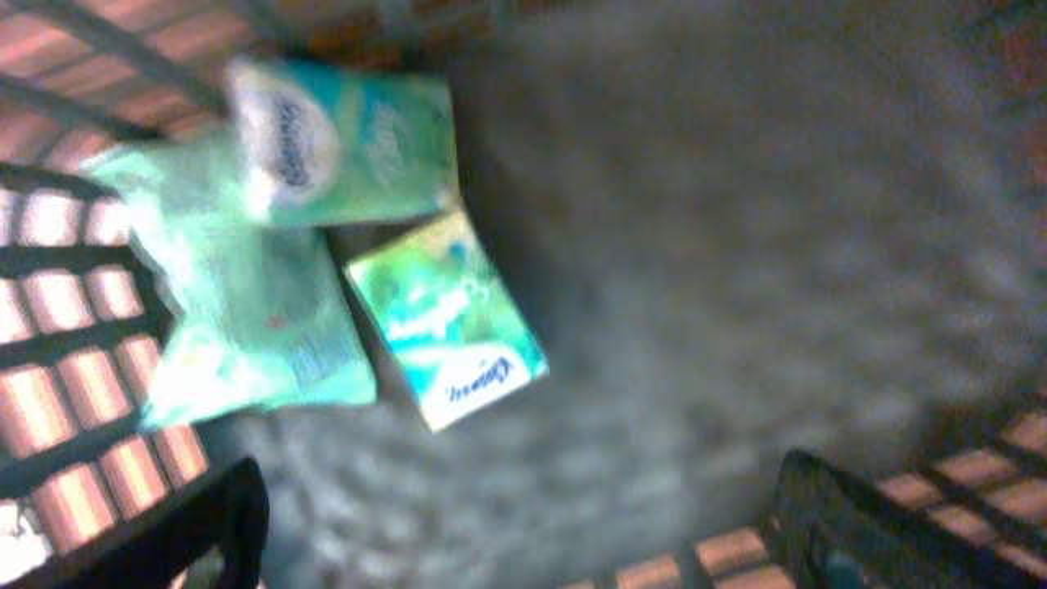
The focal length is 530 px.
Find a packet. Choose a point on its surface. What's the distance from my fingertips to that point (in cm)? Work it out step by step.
Where the fingertips would meet: pixel (519, 483), depth ≈ 9.5 cm
Packet: pixel (427, 283), depth ≈ 20.6 cm
Ahead = object depth − fingertip depth = 20.6 − 9.5 = 11.1 cm
Right of the fingertips ≈ -3.7 cm
Down from the fingertips ≈ -3.8 cm
Distance = √(ahead² + right² + down²) = √(11.1² + (-3.7)² + (-3.8)²) = 12.3 cm
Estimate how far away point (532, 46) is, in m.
0.206
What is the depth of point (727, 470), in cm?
23.6
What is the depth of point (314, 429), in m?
0.240
